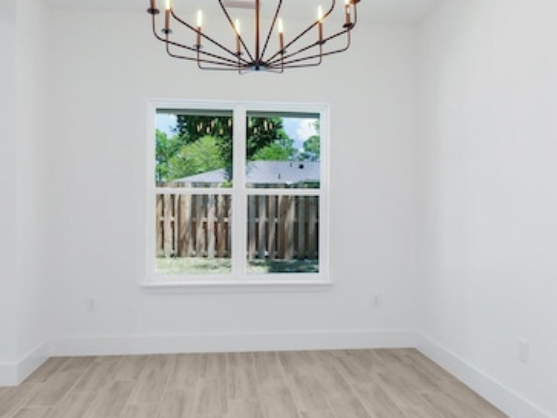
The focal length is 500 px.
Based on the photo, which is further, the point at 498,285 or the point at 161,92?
the point at 161,92

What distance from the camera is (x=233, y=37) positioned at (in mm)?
4354

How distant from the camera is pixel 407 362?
399cm

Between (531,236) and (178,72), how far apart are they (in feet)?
9.85

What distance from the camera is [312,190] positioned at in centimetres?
453

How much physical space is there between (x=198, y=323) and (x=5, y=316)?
57.8 inches

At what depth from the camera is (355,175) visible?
4413mm

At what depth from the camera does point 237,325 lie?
428cm

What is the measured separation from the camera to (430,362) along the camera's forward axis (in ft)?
13.1

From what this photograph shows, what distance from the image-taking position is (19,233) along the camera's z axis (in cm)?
350

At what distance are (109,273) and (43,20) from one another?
2103 millimetres

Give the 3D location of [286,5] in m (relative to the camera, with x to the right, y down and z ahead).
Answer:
(0.07, -1.65, 4.04)

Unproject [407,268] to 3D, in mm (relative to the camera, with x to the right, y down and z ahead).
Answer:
(1158, 536, 4456)

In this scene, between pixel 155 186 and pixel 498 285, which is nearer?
pixel 498 285

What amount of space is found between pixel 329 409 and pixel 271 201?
2.03 metres

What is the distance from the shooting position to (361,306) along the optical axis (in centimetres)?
440

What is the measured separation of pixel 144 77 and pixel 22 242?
5.44 ft

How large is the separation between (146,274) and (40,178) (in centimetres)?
114

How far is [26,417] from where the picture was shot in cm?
289

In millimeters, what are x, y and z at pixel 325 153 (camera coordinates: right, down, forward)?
(422, -497, 4507)
